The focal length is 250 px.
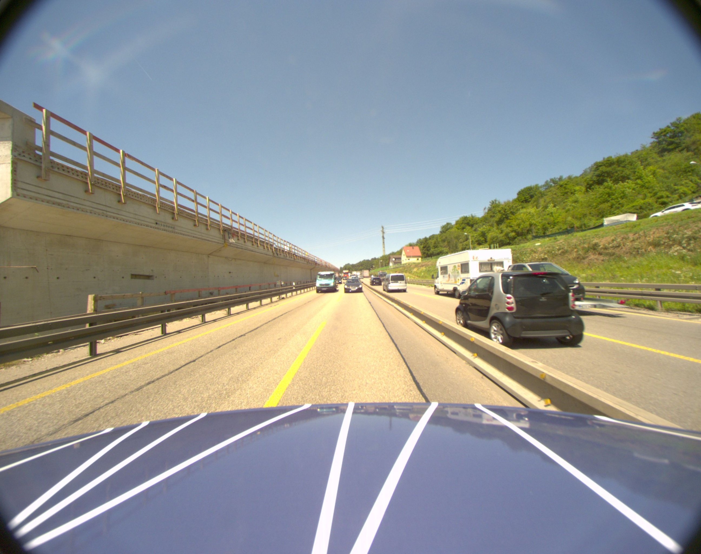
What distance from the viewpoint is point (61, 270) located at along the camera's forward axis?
8.19 meters

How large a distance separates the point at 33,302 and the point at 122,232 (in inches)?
131

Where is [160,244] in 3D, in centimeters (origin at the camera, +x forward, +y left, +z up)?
(1192, 926, 169)

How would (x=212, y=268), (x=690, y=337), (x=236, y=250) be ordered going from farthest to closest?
(x=236, y=250) > (x=212, y=268) > (x=690, y=337)

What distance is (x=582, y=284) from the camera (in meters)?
3.53

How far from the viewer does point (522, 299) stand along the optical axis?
4373mm

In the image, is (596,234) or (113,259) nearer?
(113,259)

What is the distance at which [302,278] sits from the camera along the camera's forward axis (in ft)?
151

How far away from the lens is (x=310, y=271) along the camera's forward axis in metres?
55.0

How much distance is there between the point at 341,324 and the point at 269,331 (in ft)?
8.06

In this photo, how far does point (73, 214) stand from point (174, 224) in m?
4.36

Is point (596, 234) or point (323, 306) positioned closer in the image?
point (323, 306)

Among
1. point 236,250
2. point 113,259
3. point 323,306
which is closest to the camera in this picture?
point 113,259

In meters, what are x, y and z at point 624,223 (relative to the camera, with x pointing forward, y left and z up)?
(30.53, -33.82, 6.93)

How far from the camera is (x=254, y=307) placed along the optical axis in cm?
1528

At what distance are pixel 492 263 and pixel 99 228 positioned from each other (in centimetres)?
1603

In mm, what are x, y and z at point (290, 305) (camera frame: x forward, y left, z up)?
(15572, 3885, -1631)

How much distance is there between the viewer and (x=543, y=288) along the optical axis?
3899 mm

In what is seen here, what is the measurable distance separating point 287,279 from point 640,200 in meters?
63.6

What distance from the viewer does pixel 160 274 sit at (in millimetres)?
12332

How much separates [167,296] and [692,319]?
18390 millimetres

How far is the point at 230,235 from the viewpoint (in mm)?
17076
